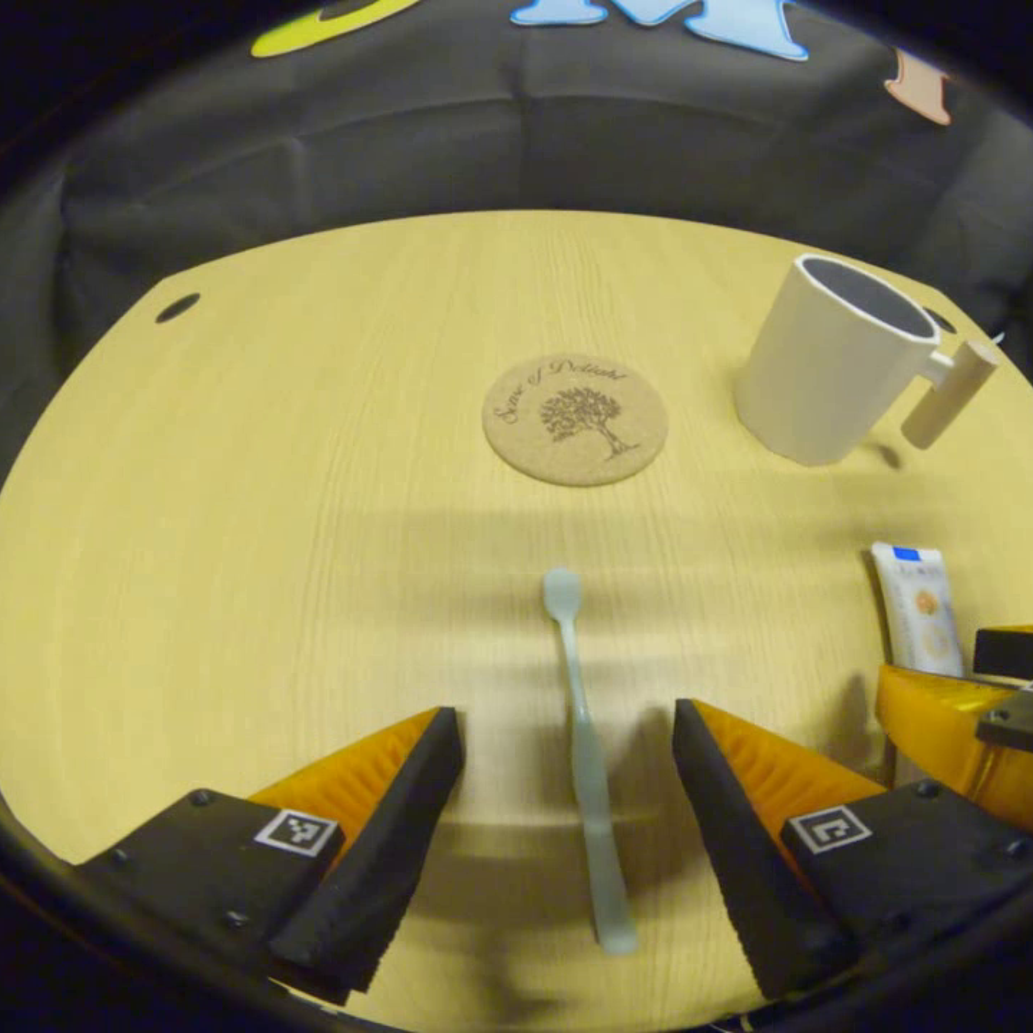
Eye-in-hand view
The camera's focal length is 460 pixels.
### Estimate how far from the lens the thin white toothbrush is.
A: 18.0 cm
B: 67.4 cm
C: 34.8 cm
A: 18.0 cm

### Is the coaster small enough across to fit a 5 cm opening?
A: Yes
B: No
B: No

### From this vantage point, how far off is the toothpaste?
A: 36.0 cm
B: 17.6 cm
B: 17.6 cm

### Quick one: depth of the white cup?
A: 7.5 cm
B: 15.4 cm
B: 15.4 cm

